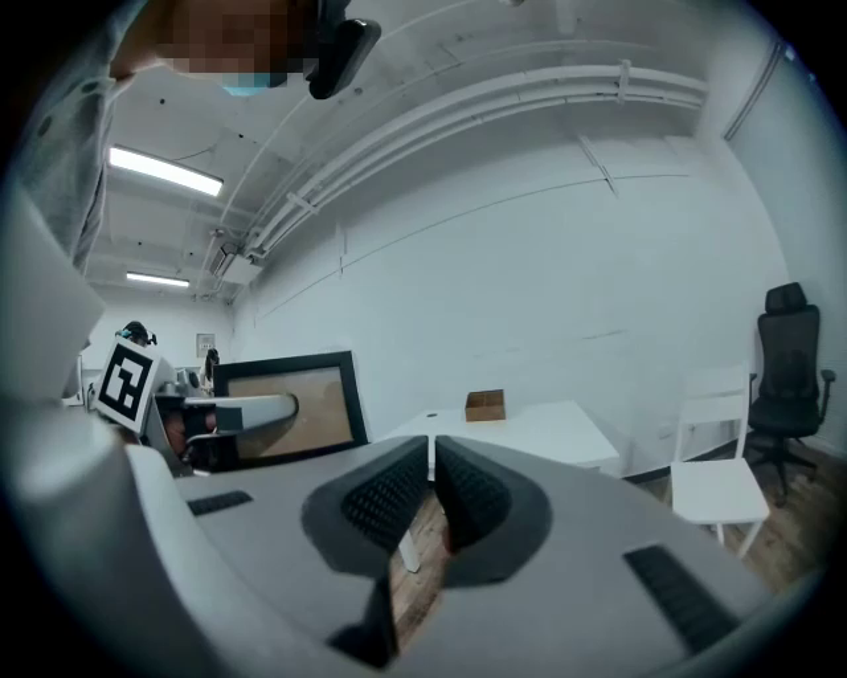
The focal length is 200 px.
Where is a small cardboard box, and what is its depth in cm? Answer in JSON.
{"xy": [483, 405], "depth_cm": 98.8}
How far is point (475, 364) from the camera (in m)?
1.36
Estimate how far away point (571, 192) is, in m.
1.08
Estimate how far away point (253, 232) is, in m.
2.15
